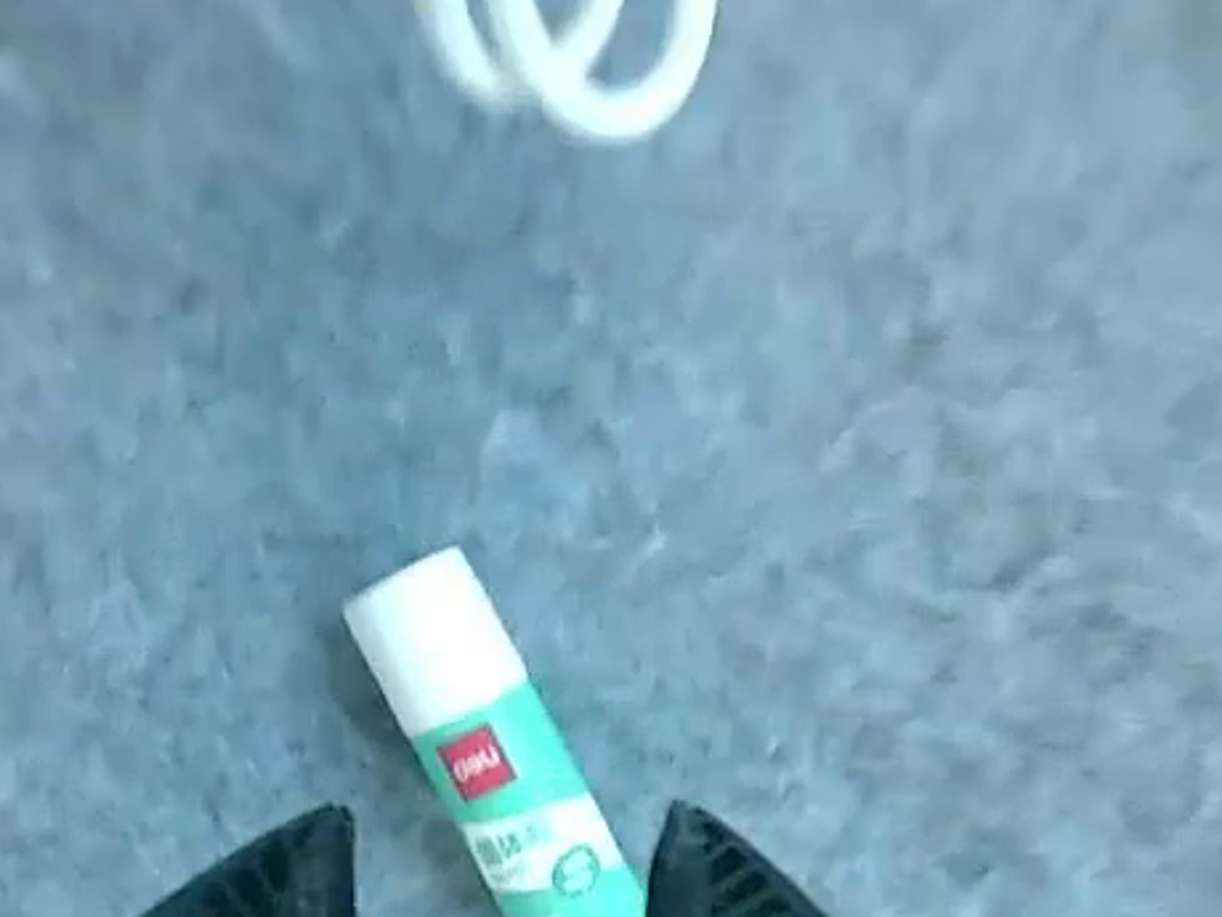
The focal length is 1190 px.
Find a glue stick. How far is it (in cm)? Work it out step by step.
Location: (429, 633)
Opposite edges: (475, 862), (592, 800)
Size in pixels = sqrt((592 - 475)^2 + (862 - 800)^2) = 132 px
Real size: about 1.9 cm
Distance = focal length * real size / size in pixels = 1190 * 1.9 / 132 = 17.1 cm
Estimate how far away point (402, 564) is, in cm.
18.5
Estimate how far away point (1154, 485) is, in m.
0.186
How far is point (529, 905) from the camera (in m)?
0.168
